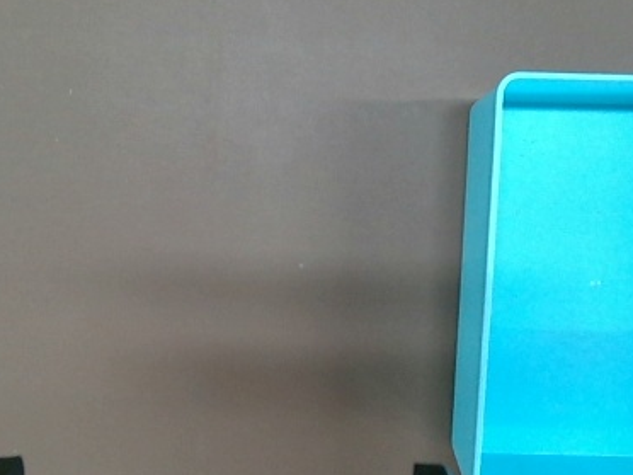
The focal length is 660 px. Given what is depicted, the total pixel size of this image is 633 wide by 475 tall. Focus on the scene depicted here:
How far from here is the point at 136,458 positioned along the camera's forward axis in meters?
0.57

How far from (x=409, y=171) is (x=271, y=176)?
0.11 m

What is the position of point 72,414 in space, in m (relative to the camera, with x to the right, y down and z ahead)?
(-0.214, 0.155, 0.561)

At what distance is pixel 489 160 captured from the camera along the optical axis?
46.2 cm

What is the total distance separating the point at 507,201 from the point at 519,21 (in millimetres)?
145

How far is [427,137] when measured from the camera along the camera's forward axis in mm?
546

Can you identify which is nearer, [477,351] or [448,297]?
[477,351]

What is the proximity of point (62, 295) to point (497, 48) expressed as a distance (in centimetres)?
41.5

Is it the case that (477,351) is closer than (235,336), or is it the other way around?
(477,351)

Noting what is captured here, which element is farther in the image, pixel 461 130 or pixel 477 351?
pixel 461 130

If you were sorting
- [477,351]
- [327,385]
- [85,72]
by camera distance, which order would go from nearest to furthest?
[477,351] < [85,72] < [327,385]

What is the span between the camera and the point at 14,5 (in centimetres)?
51.8

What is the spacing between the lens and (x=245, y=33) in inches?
20.84

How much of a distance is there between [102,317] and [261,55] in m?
0.26

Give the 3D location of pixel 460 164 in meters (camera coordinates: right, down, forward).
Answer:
(0.117, -0.060, 0.550)

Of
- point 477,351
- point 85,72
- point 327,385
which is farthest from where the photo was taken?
point 327,385

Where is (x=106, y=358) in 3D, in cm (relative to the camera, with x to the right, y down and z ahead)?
(-18.2, 10.4, 55.6)

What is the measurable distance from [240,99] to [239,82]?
14 millimetres

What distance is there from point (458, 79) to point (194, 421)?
36.3cm

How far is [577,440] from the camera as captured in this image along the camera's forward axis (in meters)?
0.58

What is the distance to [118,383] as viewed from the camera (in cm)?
55.9

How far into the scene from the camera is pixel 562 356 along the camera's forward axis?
1.877ft

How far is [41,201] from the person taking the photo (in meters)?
0.54
